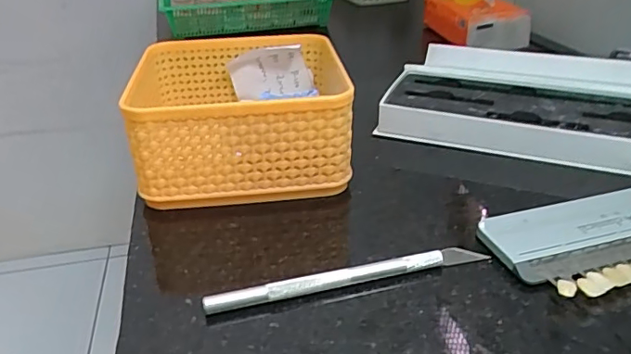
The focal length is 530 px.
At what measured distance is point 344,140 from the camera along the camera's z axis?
305mm

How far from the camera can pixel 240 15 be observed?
0.885m

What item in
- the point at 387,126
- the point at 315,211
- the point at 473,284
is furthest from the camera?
the point at 387,126

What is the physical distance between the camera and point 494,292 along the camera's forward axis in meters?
0.247

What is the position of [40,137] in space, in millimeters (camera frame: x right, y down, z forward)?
(-713, -102, 1376)

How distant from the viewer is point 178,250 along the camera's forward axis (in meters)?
0.325

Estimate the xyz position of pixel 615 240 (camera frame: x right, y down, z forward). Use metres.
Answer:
(0.152, 0.032, 0.269)

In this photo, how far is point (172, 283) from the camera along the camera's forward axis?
335 millimetres

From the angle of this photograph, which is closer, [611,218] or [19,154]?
[611,218]

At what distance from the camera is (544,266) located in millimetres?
254

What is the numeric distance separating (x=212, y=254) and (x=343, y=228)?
83 mm

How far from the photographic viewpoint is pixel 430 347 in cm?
21.8

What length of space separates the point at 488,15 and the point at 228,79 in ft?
1.634

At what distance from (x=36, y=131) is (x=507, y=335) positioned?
1.426 m

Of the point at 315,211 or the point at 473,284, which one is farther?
the point at 315,211

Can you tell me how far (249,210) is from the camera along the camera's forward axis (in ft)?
1.042

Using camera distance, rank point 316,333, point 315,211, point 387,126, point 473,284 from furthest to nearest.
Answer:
point 387,126 > point 315,211 > point 473,284 > point 316,333

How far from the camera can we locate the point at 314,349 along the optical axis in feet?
0.717

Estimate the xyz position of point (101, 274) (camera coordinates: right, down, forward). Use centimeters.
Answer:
(-62.8, 28.7, 155.9)

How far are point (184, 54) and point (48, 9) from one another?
3.123 ft

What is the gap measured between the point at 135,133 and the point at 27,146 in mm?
1292

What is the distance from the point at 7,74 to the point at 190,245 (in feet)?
3.850

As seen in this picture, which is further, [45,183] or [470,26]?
[45,183]
